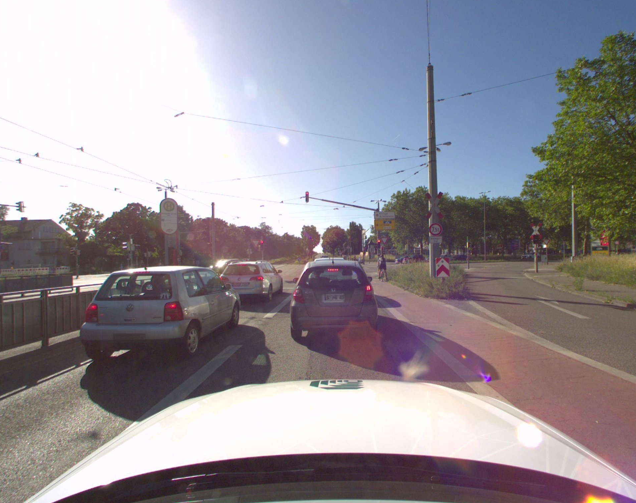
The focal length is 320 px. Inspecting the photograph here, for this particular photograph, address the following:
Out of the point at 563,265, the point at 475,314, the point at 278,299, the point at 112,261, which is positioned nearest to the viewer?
the point at 475,314

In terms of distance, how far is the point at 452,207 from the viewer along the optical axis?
7623 cm

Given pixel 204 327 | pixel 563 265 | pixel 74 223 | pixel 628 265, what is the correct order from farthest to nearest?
pixel 74 223 → pixel 563 265 → pixel 628 265 → pixel 204 327

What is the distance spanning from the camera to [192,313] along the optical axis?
17.3ft

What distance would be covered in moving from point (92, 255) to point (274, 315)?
57982 mm

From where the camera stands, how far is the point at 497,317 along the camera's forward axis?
799 centimetres

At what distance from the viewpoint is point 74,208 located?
65.2m

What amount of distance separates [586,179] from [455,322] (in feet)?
73.5

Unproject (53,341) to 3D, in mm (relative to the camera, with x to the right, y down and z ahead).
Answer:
(-4720, 1594, 5958)

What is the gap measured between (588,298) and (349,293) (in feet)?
35.2

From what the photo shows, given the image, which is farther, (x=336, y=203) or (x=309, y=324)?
(x=336, y=203)

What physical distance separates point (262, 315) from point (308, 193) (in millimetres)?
19283

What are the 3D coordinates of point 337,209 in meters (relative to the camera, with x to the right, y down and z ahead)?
(1.67, -3.45, 26.75)

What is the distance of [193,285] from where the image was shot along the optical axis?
5.78m

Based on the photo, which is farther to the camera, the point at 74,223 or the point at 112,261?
the point at 112,261

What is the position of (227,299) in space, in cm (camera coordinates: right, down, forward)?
(-188, 100, 682)

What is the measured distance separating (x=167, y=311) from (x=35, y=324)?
8.77 feet

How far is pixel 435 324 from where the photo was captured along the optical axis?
23.5ft

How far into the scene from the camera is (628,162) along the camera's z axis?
1780 cm

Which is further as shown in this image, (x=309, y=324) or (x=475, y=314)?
(x=475, y=314)

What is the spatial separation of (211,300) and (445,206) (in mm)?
78869

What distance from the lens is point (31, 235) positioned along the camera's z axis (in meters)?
78.7

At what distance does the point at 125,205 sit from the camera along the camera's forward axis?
2634 inches
